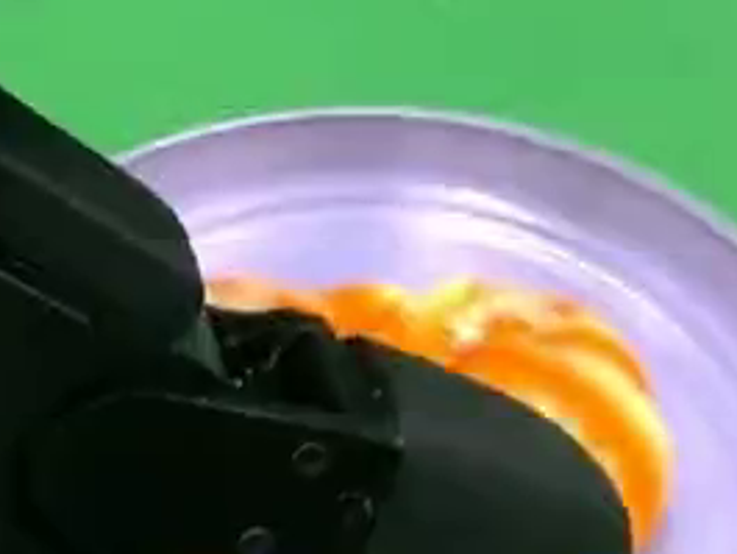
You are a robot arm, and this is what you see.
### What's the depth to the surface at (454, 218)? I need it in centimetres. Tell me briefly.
I'd estimate 28.6 cm.

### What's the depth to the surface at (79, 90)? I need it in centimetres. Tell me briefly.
I'd estimate 34.4 cm.

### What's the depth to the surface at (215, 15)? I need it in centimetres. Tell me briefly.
I'd estimate 38.8 cm.

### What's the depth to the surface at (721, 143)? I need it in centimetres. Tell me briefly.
I'd estimate 33.9 cm.

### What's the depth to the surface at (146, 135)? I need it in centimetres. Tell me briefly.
I'd estimate 32.7 cm.

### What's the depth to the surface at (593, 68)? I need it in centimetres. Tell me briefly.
I'd estimate 37.2 cm.

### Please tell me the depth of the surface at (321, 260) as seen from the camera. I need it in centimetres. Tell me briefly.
It's about 27.8 cm away.

